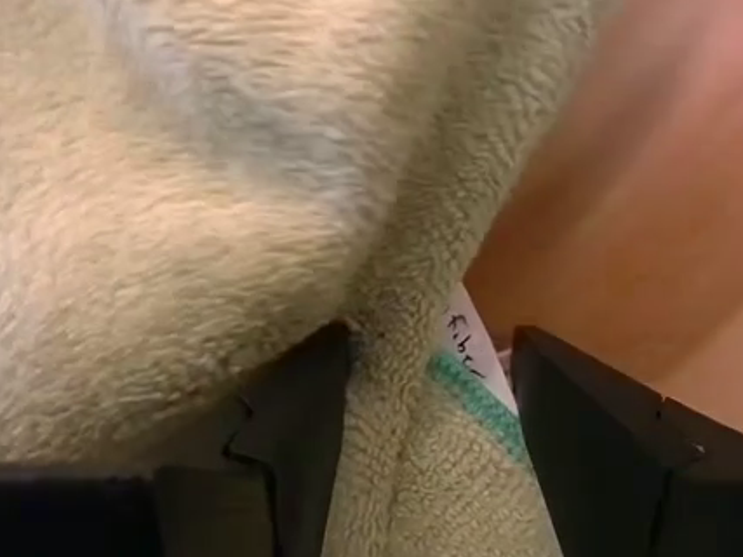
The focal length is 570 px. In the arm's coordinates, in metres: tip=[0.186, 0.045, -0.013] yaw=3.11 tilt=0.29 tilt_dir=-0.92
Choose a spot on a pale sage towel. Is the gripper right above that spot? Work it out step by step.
Pale sage towel: at (174, 199)
Where the gripper would land: (438, 354)
Error right in the image: about -0.046 m
Error up in the image: about 0.031 m
Image right, in the arm's axes = (cos(yaw), sin(yaw)) = (cos(3.11), sin(3.11)) = (-1.000, 0.032)
Image up, in the arm's axes = (-sin(yaw), cos(yaw)) = (-0.032, -1.000)
Move = error right * image right + error up * image up = -0.046 * (-1.000, 0.032) + 0.031 * (-0.032, -1.000) = (0.045, -0.032) m
New position = tip + move = (0.186, 0.045) + (0.045, -0.032) = (0.231, 0.013) m
Length of the move = sqrt(0.045^2 + (-0.032)^2) = 0.055 m
Lined up (within 0.02 m)? 0.055 >= 0.02, so no
